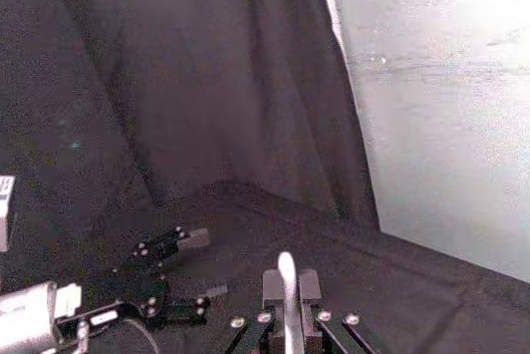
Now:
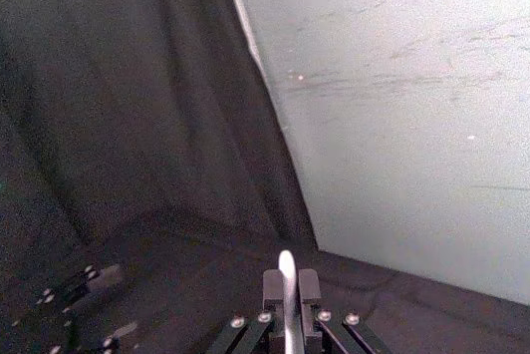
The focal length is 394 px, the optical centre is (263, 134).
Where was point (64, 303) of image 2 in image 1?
[157, 258]
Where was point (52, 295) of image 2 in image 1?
[146, 249]
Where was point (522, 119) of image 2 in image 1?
out of view
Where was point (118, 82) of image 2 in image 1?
[200, 53]
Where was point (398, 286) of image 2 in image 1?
[492, 286]
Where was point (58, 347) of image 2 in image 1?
[154, 298]
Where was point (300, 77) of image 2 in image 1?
[383, 60]
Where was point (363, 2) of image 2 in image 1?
out of view
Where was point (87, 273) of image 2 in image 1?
[177, 233]
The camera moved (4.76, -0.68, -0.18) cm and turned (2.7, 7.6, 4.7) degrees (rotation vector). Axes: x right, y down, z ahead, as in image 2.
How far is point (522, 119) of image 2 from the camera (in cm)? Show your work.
In image 1: out of view, so can't triangulate
Depth by eye ≈ 57.7 cm
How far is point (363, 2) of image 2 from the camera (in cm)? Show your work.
In image 1: out of view, so can't triangulate
Depth by eye ≈ 66.9 cm
